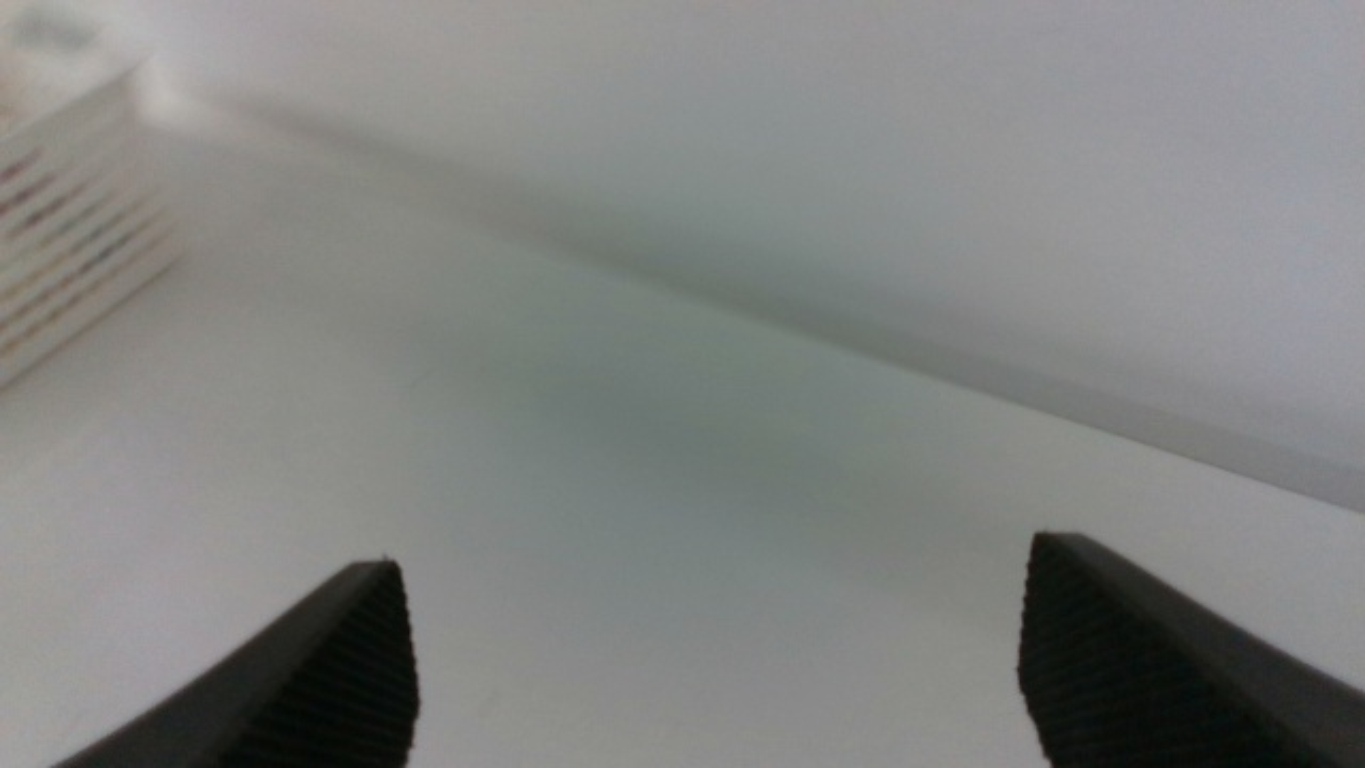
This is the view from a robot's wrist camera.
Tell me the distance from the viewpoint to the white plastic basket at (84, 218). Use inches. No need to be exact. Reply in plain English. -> About 25 inches.
